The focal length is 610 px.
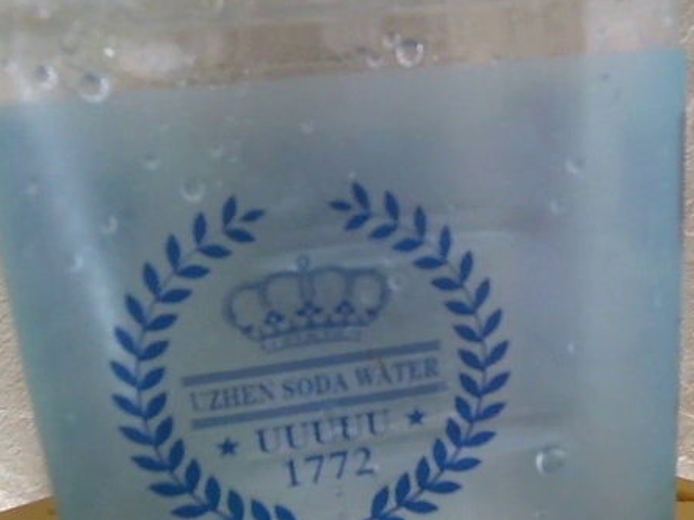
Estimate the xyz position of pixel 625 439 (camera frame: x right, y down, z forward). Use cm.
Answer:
(2.8, 1.8, 5.9)

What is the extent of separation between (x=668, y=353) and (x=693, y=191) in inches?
2.22

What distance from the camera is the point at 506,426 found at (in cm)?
5.7

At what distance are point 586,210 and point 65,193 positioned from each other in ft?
0.151

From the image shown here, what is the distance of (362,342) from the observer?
5.5 centimetres

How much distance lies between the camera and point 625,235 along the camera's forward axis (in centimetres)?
5.7

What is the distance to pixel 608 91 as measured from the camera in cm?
5.5

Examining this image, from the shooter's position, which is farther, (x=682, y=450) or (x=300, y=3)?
(x=682, y=450)

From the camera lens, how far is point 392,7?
55 mm

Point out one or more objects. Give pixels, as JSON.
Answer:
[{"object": "soda-water bottle", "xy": [326, 279]}]

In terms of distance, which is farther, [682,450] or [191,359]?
[682,450]

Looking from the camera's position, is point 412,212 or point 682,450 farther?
point 682,450

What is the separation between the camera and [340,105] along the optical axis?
2.10 inches

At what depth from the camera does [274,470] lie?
0.181ft

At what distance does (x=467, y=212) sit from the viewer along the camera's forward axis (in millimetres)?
55

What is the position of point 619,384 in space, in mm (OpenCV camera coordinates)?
(27, 12, 58)
